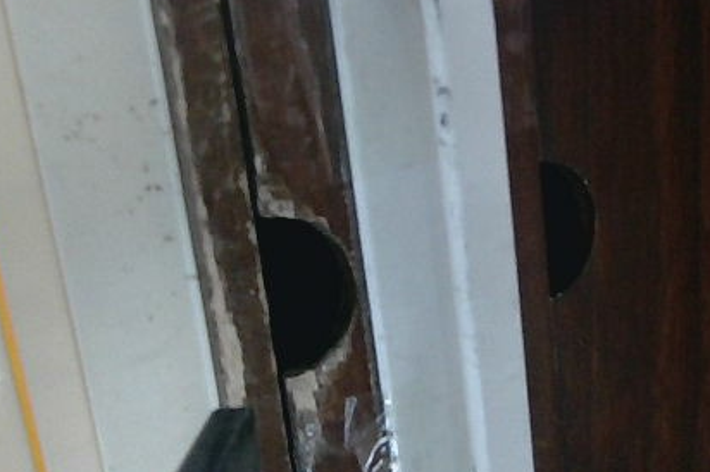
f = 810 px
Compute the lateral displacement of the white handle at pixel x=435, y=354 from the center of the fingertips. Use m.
Left 0.013 m
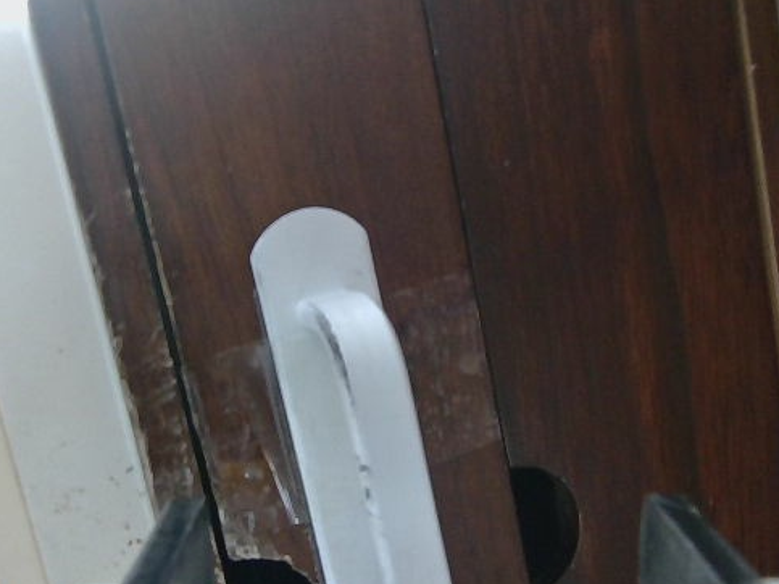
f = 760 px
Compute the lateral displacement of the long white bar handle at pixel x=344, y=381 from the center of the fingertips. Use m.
Left 0.017 m
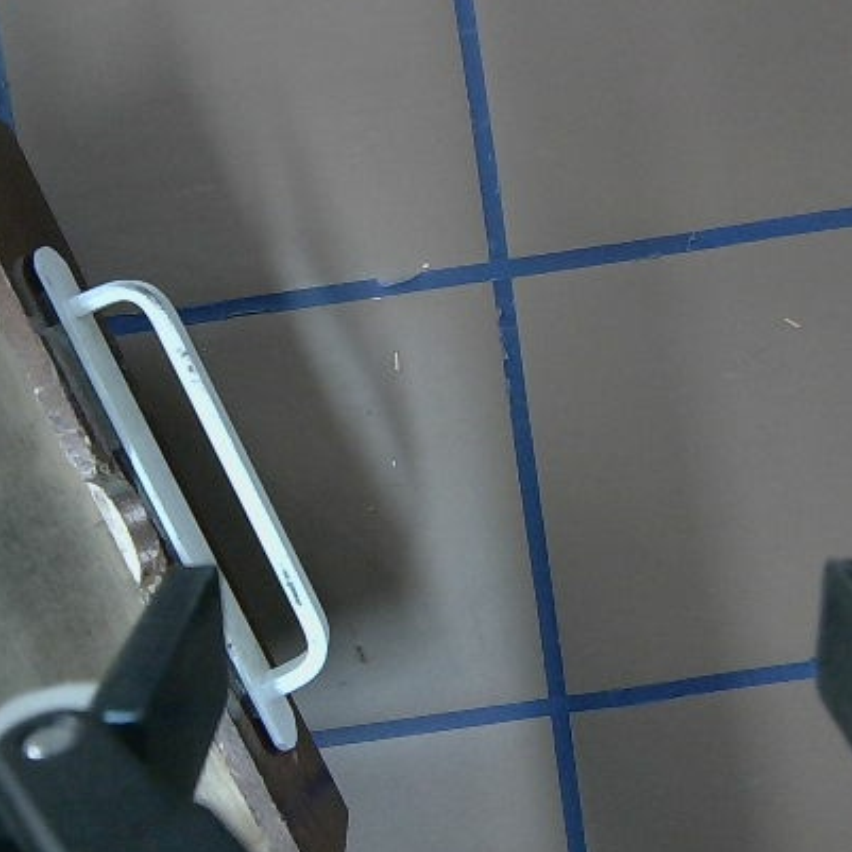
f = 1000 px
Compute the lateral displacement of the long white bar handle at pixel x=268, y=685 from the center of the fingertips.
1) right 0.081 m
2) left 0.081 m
2)
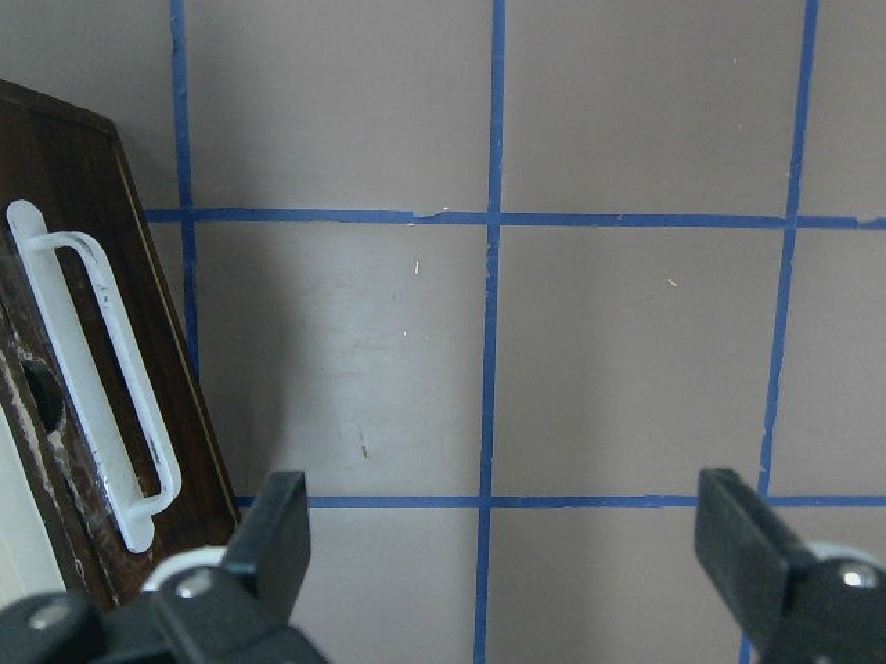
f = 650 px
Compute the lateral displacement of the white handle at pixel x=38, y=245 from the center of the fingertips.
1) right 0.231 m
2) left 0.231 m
2)
